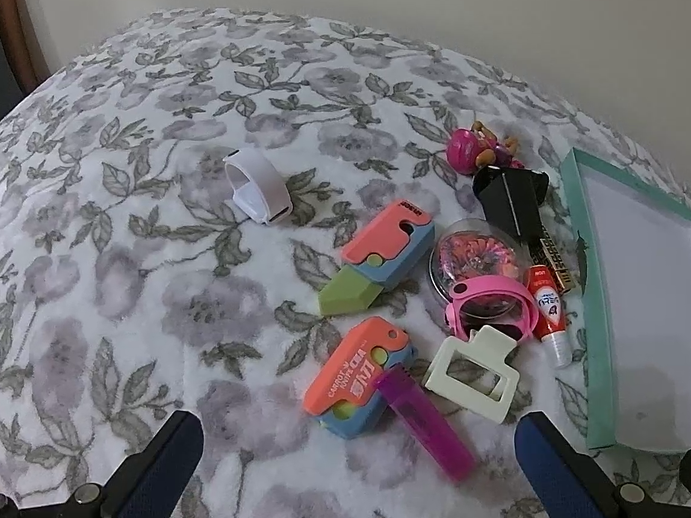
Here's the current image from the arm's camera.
Were the red-and-white glue tube and the translucent purple lighter swapped, would the camera then see the red-and-white glue tube to the left or right of the translucent purple lighter?
left

If a divider is placed between the red-and-white glue tube and the translucent purple lighter, on which side of it in the image does the red-and-white glue tube end up, left or right?
right

Discarding the one that sits lower in the picture, which of the black plug or the red-and-white glue tube is kept?
the black plug

If the image were mirrored left to right before planning, on which side, left or right, would the black plug appear?
left

